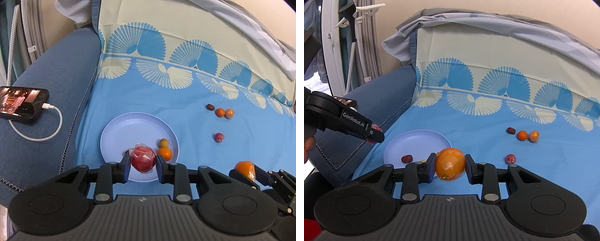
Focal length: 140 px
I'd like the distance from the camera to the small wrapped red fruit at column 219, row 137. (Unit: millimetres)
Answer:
398mm
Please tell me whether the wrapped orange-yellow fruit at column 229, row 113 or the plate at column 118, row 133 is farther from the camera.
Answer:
The wrapped orange-yellow fruit
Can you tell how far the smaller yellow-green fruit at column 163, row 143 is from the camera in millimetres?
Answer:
351mm
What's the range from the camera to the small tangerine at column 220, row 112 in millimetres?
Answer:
475mm
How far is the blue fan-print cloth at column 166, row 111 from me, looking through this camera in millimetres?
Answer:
457mm
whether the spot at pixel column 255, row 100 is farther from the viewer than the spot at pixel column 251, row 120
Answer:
Yes
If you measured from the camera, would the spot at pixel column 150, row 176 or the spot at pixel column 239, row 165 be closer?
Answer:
The spot at pixel column 239, row 165
